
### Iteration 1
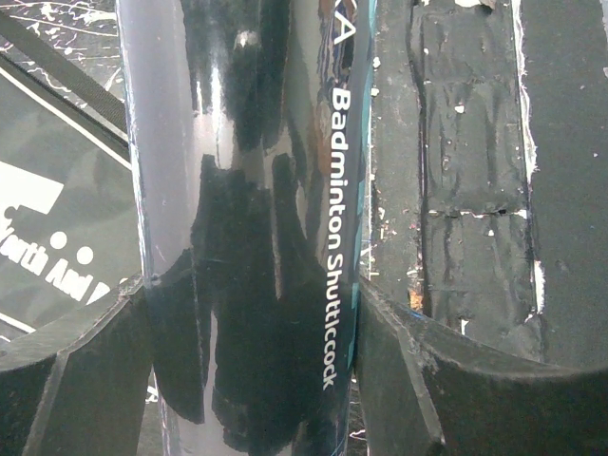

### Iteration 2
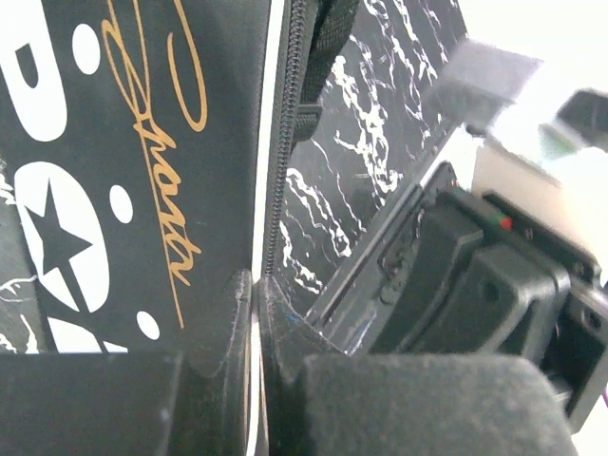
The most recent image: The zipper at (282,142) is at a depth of 113 millimetres.
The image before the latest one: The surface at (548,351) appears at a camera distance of 255 millimetres.
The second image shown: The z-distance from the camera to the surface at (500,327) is 136 millimetres.
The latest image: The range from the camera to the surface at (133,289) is 202 millimetres.
